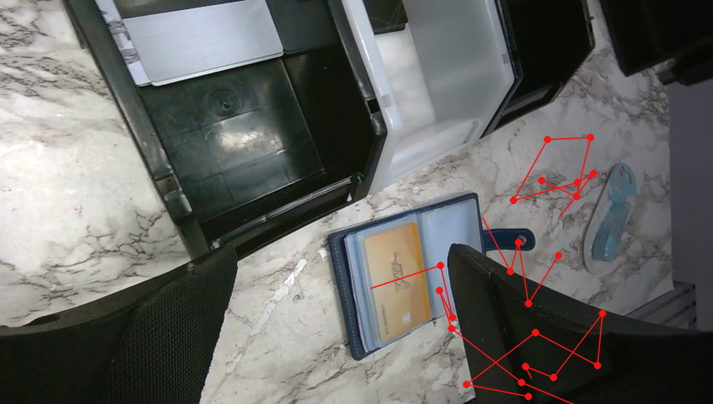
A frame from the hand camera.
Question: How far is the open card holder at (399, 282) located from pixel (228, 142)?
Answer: roughly 16.8 centimetres

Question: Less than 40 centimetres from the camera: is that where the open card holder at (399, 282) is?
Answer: yep

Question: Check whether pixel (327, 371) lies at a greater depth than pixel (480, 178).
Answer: nope

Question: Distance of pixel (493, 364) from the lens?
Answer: roughly 10.2 centimetres

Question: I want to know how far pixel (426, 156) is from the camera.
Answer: roughly 27.3 centimetres

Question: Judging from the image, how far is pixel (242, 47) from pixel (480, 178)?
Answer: roughly 24.3 centimetres

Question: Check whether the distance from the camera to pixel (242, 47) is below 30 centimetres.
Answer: yep

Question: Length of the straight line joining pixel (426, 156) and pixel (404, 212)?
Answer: roughly 5.7 centimetres

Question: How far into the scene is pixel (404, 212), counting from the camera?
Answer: roughly 30.9 centimetres

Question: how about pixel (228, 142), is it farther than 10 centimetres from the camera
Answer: yep

